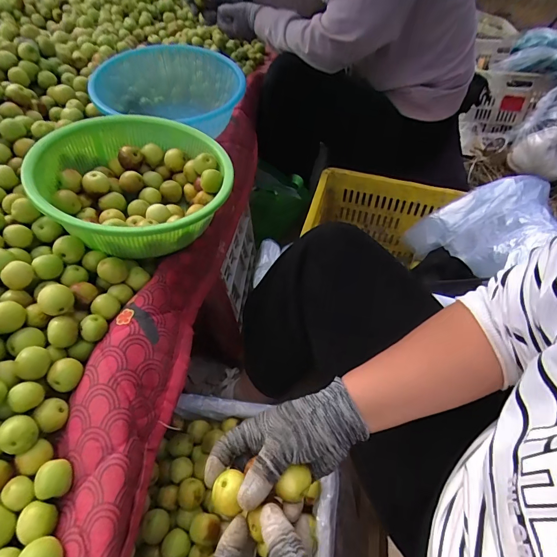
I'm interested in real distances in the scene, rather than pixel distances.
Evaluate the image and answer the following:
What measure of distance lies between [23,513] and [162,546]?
19.7cm

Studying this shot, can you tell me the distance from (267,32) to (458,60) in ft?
2.311

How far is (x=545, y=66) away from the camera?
1152mm

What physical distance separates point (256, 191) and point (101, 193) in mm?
435

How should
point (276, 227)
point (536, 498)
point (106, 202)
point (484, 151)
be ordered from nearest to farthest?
1. point (536, 498)
2. point (106, 202)
3. point (276, 227)
4. point (484, 151)

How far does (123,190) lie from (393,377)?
489mm

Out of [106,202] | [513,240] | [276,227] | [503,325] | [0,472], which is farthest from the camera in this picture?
[276,227]

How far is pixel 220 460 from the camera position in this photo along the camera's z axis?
1.118ft

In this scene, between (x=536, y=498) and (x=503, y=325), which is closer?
(x=536, y=498)

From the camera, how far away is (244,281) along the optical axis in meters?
0.881

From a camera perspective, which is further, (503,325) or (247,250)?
(247,250)

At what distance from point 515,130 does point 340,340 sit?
1207 mm

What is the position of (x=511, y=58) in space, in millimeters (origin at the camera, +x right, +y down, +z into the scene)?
(727, -685, 1157)

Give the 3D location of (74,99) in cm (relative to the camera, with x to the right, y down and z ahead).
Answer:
(-40.3, -35.4, 73.5)

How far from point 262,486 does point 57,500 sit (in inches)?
8.35

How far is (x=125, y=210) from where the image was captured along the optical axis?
57.1cm

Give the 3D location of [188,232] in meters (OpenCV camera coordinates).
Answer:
(-0.122, -0.063, 0.505)

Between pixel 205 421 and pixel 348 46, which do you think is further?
pixel 348 46

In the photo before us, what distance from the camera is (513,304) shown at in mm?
313

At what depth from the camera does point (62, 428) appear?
393mm

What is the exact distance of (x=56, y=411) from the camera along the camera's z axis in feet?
1.267

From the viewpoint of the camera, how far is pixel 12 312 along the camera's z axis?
1.353ft

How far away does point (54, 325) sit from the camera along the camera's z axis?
1.379ft
